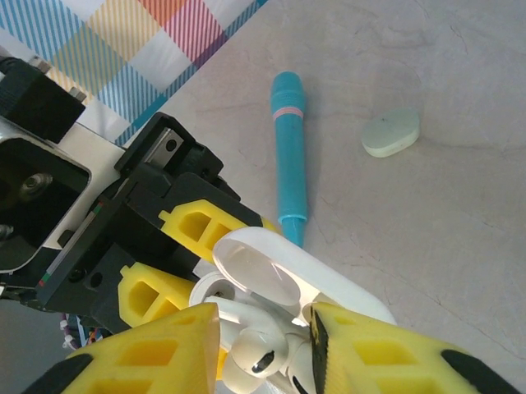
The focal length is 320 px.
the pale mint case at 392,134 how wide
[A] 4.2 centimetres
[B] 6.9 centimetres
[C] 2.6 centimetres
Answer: [A] 4.2 centimetres
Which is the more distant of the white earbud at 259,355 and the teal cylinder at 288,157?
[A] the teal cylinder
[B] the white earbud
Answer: [A] the teal cylinder
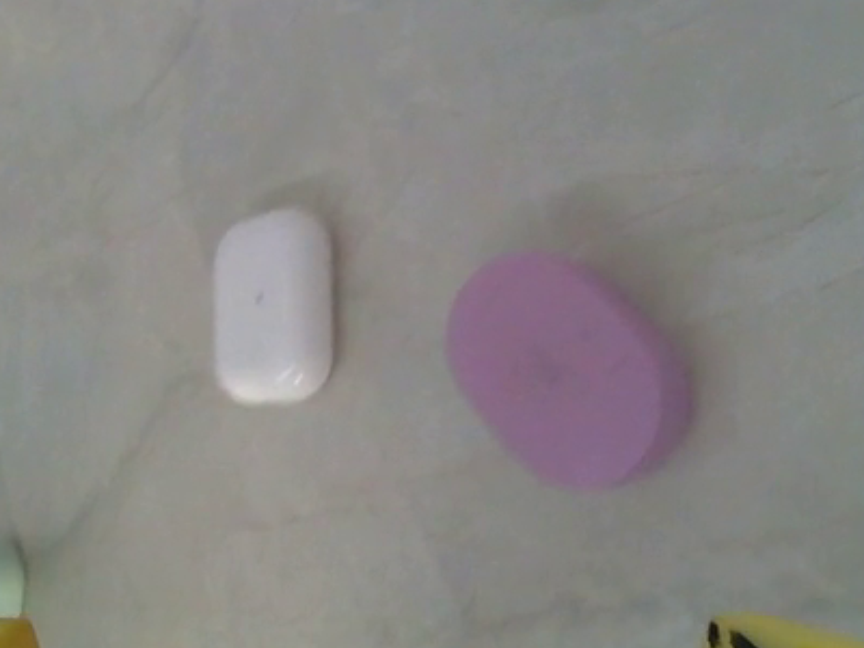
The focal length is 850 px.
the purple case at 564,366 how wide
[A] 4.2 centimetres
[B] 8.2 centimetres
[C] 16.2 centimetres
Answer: [A] 4.2 centimetres
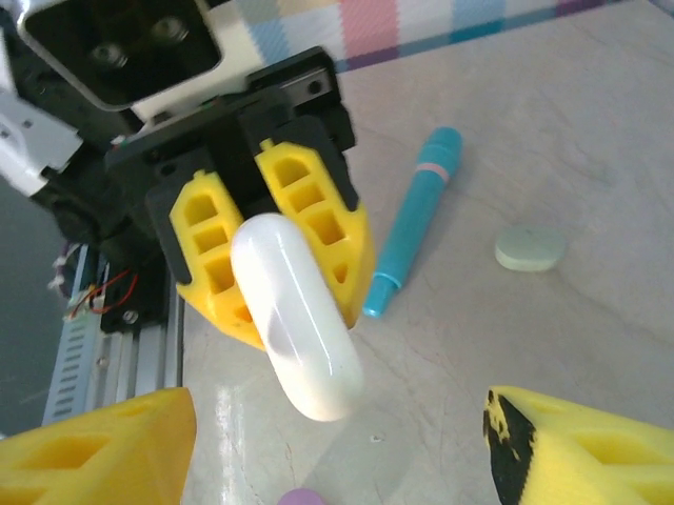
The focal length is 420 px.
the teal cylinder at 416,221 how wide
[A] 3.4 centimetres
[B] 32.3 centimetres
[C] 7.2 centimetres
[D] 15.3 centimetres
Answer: [A] 3.4 centimetres
